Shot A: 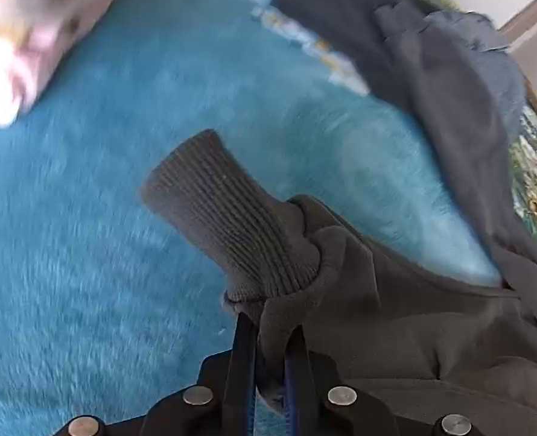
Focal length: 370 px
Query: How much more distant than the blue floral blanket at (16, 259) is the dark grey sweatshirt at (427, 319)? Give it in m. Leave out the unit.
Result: 0.087
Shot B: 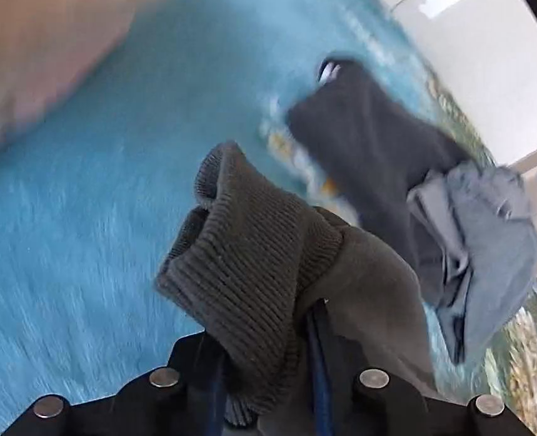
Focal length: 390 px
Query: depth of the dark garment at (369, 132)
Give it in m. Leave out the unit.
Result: 0.400
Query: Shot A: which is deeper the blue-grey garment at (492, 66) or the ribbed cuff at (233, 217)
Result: blue-grey garment
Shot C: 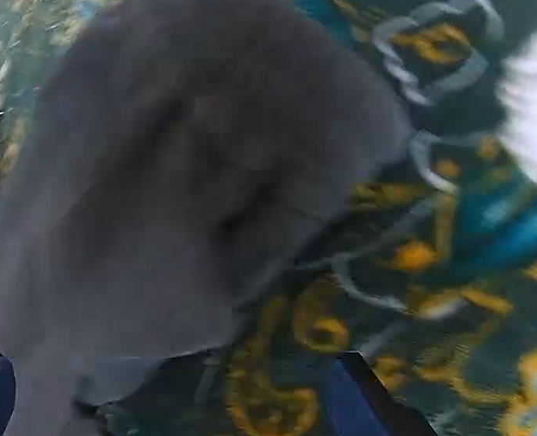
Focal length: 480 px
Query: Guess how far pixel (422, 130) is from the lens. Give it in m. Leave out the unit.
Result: 0.168
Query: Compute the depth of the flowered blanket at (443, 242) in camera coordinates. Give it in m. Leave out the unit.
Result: 0.151
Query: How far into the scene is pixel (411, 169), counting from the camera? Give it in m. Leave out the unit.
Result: 0.167
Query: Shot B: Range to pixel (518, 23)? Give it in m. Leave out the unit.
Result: 1.283
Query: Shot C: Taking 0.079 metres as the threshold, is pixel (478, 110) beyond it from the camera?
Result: yes
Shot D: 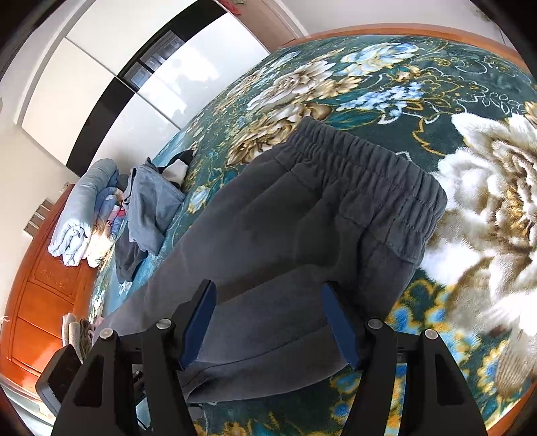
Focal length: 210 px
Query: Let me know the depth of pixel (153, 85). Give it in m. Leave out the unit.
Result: 1.168
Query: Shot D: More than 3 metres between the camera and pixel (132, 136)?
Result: no
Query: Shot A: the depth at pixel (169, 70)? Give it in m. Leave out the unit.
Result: 0.260
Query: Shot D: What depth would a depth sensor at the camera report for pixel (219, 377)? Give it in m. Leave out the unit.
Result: 0.140
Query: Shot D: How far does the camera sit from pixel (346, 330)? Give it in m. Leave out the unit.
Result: 0.073
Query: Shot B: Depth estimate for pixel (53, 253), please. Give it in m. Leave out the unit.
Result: 0.162
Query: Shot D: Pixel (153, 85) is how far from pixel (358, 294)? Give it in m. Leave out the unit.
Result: 1.899
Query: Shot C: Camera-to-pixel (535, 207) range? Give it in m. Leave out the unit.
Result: 0.132
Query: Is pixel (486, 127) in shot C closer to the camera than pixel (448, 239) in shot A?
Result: yes
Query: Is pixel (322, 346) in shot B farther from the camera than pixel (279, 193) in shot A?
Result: no
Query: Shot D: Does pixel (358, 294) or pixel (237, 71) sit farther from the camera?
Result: pixel (237, 71)
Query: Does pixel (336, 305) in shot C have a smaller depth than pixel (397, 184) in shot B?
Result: yes
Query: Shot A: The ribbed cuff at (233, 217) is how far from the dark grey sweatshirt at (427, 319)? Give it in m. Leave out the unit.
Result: 0.192
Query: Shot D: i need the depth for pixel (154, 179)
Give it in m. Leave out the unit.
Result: 0.410
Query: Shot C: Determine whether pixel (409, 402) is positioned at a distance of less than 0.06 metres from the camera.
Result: no
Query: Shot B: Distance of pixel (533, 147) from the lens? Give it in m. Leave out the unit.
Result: 1.622
